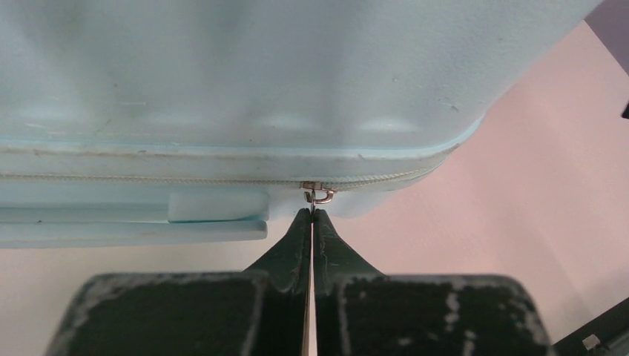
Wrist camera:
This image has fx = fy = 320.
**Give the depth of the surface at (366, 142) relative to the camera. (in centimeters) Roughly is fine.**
10 cm.

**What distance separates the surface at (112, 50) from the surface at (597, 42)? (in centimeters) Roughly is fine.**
50 cm.

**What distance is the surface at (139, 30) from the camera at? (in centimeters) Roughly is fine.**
6 cm.

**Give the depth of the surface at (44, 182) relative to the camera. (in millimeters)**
118 mm.

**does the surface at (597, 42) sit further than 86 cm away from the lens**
No.

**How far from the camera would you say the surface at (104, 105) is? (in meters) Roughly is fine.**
0.08 m.

